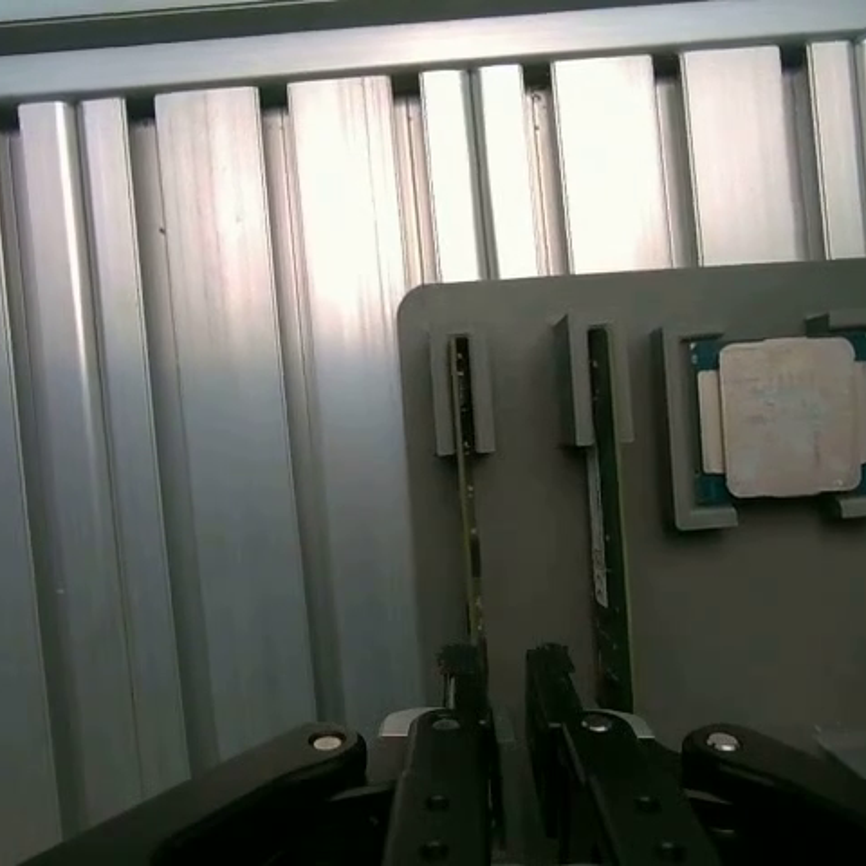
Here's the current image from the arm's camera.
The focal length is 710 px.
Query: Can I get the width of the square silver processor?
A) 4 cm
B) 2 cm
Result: A)
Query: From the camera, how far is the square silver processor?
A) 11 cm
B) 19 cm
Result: B)
